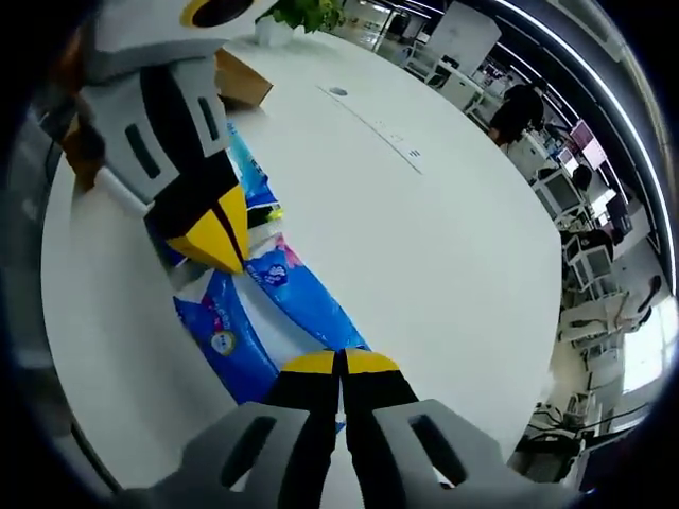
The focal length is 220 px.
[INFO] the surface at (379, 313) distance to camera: 195 millimeters
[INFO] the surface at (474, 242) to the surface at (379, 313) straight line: 199 millimeters
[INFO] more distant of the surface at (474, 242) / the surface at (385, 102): The surface at (385, 102)
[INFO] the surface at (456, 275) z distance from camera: 247 millimeters
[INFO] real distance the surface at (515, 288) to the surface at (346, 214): 300 millimeters
